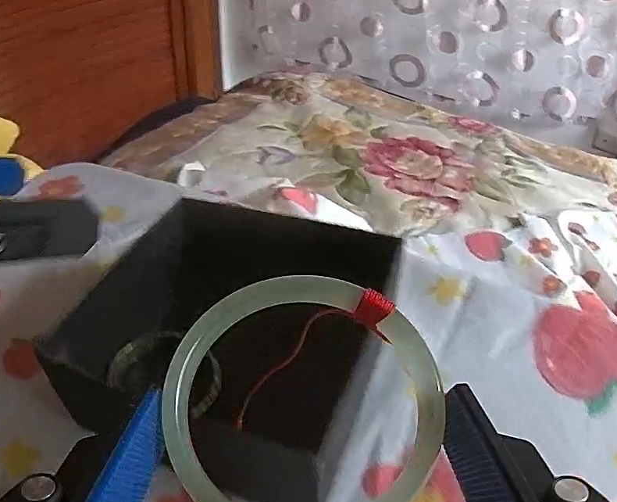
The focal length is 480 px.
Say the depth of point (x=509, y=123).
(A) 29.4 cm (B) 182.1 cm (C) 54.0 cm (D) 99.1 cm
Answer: B
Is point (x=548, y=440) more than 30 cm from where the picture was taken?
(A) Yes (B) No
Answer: B
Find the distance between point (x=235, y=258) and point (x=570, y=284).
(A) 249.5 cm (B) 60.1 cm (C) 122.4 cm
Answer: B
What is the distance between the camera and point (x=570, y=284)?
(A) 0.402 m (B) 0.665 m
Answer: B
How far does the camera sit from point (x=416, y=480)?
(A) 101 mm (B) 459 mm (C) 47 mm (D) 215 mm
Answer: A
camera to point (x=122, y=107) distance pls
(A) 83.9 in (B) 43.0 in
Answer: B
